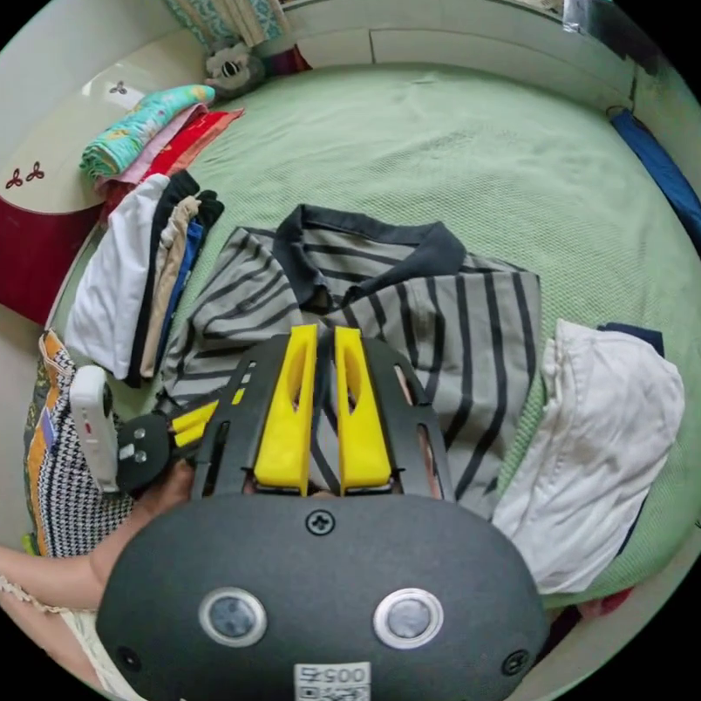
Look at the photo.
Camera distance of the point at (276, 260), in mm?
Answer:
346
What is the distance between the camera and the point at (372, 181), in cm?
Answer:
37.4
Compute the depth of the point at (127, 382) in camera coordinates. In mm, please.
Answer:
312
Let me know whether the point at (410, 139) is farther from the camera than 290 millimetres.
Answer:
yes
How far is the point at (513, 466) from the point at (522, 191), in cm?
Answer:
43.6
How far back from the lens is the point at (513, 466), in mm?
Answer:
218
